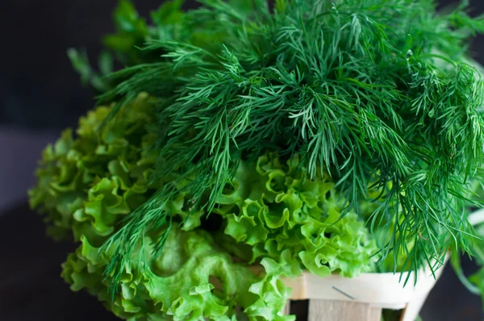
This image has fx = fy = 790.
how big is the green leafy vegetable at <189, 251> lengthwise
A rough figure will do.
9 inches
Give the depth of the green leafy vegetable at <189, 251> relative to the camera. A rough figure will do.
20 inches
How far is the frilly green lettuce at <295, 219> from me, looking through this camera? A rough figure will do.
20 inches
